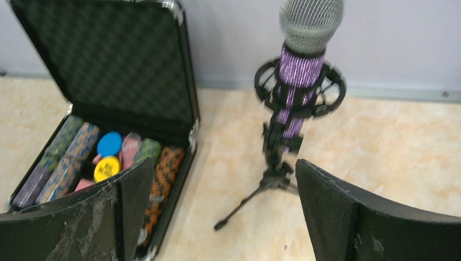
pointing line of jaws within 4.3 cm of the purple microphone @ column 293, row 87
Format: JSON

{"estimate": false}

